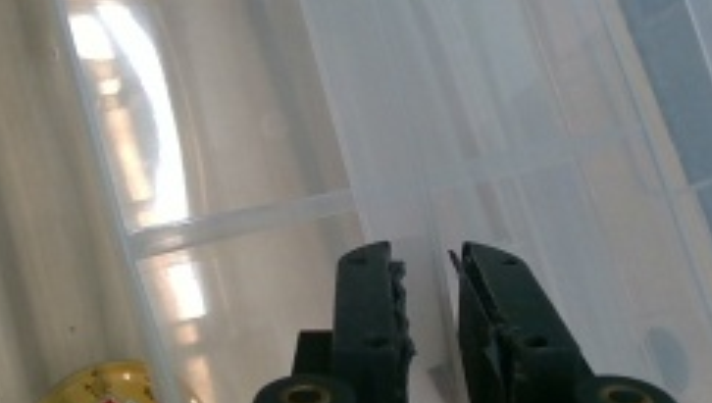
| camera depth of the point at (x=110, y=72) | 11.6 inches |
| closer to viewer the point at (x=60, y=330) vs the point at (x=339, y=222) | the point at (x=60, y=330) |
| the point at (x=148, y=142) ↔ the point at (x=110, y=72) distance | 1.4 inches |
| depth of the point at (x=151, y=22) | 12.2 inches |
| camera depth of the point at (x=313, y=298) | 11.9 inches |
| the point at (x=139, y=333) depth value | 10.4 inches |
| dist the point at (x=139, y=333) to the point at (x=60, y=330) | 1.2 inches |
